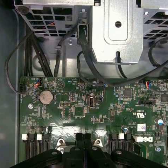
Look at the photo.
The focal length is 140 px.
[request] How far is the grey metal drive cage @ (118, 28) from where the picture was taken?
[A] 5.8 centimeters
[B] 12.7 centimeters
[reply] B
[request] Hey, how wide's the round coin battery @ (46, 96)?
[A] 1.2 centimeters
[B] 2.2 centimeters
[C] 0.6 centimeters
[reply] B
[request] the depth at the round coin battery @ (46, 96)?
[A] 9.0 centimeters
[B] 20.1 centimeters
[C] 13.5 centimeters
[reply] B
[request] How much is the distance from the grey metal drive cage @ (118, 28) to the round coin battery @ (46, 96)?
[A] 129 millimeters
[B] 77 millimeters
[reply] A
